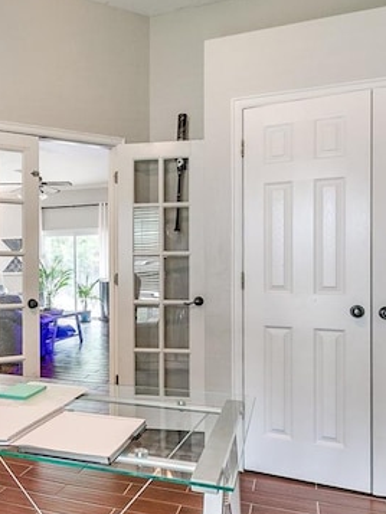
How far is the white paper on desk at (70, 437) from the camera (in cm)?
117.4
